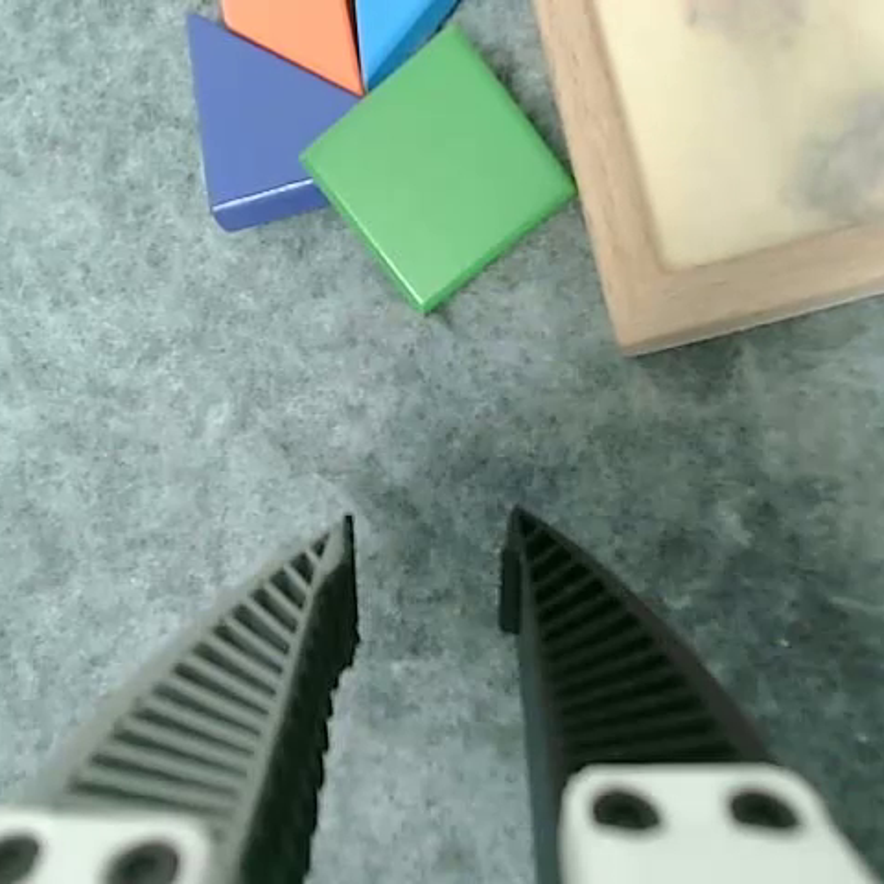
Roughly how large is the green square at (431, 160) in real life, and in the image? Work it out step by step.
Real size ≈ 3.5 cm
Edge pixels: (376, 92), (504, 250)
Apparent size = √((504 − 376)² + (250 − 92)²) = 203 px
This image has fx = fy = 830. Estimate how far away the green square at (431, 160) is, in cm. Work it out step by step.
Distance = focal length × real size ÷ apparent size = 830 × 3.5 ÷ 203 = 14.3 cm
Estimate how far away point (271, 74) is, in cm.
16.2
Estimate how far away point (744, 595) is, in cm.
13.3
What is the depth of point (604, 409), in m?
0.14
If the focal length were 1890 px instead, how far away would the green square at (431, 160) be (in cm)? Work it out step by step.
Distance = focal length × real size ÷ apparent size = 1890 × 3.5 ÷ 203 = 32.6 cm
